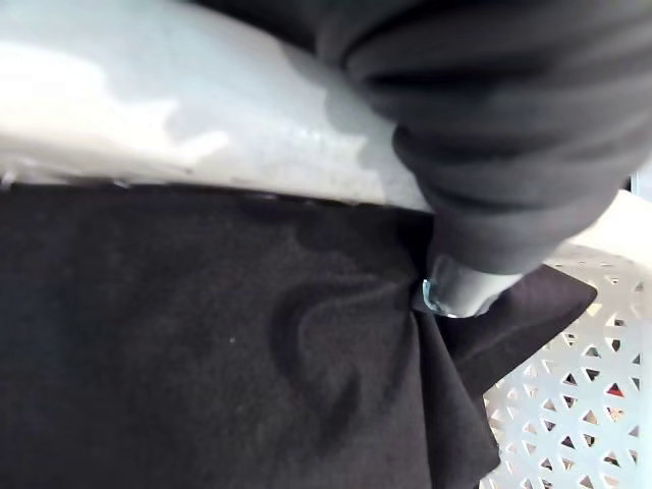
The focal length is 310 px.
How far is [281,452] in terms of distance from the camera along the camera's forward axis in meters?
0.088

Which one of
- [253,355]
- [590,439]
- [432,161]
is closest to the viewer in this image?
[432,161]

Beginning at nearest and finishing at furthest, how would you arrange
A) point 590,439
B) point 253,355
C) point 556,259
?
point 253,355, point 556,259, point 590,439

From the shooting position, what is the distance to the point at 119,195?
8.9 cm

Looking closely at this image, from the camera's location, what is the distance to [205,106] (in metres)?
0.065

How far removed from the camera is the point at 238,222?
3.59 inches

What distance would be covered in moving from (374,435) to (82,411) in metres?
0.081

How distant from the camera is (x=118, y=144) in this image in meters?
0.065

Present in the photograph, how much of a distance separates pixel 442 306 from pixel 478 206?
0.049 m

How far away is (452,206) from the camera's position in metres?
0.075

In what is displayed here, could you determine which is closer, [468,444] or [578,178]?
[578,178]

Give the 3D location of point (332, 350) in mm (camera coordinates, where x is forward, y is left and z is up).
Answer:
(95, 0, -30)

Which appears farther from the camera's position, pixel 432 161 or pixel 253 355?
pixel 253 355

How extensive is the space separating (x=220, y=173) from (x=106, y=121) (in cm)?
2.3

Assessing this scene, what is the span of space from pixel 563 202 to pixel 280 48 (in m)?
0.072

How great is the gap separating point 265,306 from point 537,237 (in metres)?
0.077

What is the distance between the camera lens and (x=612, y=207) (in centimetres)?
10.1

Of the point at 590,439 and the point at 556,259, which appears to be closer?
the point at 556,259

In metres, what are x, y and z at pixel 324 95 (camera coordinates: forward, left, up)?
(0.068, 0.002, 0.035)

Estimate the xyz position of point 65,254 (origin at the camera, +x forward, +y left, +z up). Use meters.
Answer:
(0.086, 0.074, 0.000)

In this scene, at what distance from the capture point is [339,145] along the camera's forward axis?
0.246 feet

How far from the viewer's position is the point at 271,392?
91 mm
